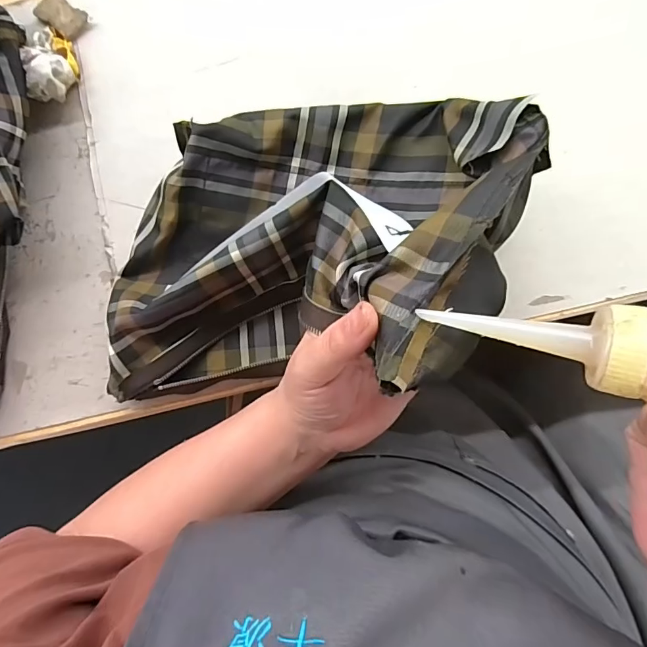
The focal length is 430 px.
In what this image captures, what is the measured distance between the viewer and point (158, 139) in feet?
1.100

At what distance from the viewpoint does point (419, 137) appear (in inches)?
11.87

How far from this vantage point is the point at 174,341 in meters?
0.305

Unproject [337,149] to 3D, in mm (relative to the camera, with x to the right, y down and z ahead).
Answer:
(9, -130, 309)

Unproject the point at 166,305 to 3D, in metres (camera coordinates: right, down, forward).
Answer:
(-0.105, -0.013, 0.275)

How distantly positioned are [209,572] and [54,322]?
0.223 meters

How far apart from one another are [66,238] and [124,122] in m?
0.109

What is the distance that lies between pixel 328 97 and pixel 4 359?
1.090 feet

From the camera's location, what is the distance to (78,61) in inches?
12.86

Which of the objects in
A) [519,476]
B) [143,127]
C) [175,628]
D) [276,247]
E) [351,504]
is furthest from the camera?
[519,476]

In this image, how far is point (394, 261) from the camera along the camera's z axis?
0.196 m

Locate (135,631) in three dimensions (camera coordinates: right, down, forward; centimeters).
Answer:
(-7.9, 12.7, 18.6)

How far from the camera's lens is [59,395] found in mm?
320

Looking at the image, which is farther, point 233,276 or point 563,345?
point 233,276

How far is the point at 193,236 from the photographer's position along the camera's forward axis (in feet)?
1.018

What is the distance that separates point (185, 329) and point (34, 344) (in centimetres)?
12.9

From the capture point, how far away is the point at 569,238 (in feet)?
1.100

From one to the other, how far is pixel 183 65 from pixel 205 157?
0.405ft

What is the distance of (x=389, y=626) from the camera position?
193 mm

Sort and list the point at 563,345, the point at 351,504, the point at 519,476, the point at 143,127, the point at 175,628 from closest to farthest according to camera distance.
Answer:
the point at 563,345, the point at 175,628, the point at 351,504, the point at 143,127, the point at 519,476

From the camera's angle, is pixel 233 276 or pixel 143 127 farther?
pixel 143 127

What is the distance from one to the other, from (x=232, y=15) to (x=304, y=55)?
7.2 centimetres

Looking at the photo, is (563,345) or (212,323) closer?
(563,345)
